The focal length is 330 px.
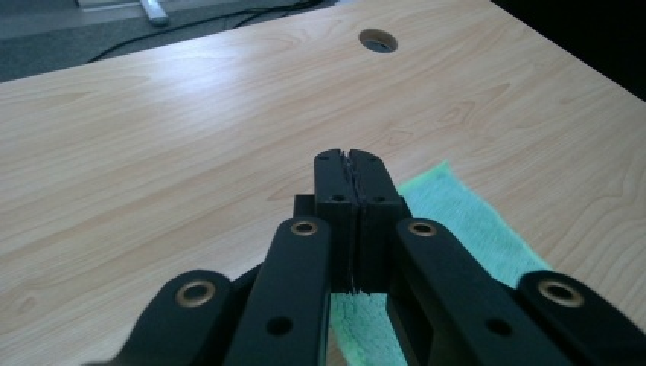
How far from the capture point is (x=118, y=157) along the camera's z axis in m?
0.26

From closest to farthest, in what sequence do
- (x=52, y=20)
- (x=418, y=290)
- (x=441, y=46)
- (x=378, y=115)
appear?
(x=418, y=290) → (x=378, y=115) → (x=441, y=46) → (x=52, y=20)

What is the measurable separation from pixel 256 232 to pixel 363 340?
0.332ft

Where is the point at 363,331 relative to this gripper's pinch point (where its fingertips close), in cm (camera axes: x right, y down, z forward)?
(2.0, 9.6, 9.5)

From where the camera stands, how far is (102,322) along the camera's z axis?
0.19 m

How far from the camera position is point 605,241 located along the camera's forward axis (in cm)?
28.3

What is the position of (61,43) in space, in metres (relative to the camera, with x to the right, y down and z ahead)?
(-0.941, -0.503, 1.181)

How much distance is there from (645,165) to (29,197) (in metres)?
0.56

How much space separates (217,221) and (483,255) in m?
0.20

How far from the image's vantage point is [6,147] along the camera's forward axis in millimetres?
245

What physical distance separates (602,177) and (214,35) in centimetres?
42.6

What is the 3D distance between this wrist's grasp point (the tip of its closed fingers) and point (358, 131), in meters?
0.21

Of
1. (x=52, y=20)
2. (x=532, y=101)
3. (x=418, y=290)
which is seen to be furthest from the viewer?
(x=52, y=20)

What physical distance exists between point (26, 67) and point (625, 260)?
155.6 cm

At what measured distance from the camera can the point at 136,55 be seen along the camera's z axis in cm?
32.0

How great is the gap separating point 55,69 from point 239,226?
1.29 meters

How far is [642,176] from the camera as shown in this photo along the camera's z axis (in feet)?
1.11

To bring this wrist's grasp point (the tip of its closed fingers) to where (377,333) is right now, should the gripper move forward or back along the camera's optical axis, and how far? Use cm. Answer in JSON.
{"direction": "forward", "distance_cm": 9.5}

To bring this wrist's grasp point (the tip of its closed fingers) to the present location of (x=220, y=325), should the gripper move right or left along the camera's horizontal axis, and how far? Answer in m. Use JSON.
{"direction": "left", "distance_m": 0.022}

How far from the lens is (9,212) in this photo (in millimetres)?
219

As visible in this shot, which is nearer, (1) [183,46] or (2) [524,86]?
(1) [183,46]

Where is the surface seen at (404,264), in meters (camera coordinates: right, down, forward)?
(0.018, 0.018, 0.073)

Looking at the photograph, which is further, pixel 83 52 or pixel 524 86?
pixel 83 52

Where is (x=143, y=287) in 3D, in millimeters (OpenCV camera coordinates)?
(-112, 65, 205)

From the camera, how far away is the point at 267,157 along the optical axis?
0.28 meters

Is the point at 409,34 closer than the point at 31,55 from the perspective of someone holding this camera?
Yes

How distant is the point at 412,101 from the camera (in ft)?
1.14
